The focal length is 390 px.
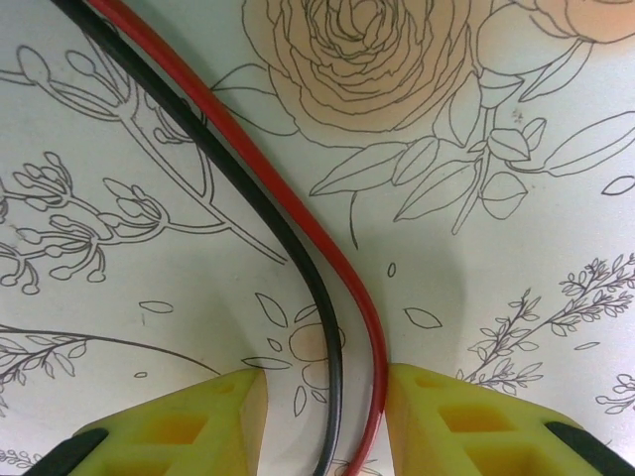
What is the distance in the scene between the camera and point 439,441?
0.195ft

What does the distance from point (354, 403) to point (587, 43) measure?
0.288 feet

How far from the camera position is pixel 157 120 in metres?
0.07

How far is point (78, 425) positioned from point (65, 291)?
39 millimetres

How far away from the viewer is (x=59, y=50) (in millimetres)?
61

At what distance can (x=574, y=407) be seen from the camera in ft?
0.33

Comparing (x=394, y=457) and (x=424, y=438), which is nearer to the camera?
(x=424, y=438)

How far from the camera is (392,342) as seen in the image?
0.09 meters

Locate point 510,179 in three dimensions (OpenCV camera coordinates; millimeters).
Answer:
(37, -11, 74)

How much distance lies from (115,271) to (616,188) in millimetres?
101

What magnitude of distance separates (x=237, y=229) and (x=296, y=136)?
0.02m

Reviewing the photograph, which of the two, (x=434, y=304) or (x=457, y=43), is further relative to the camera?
(x=434, y=304)

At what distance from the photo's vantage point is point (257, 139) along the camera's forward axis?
68 millimetres

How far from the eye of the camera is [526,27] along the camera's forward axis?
2.49 inches

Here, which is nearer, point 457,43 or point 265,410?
point 457,43

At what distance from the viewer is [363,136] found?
0.227 feet

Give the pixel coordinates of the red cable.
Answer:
[297, 212]

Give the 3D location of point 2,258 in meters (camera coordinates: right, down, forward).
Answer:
(-0.062, 0.004, 0.075)
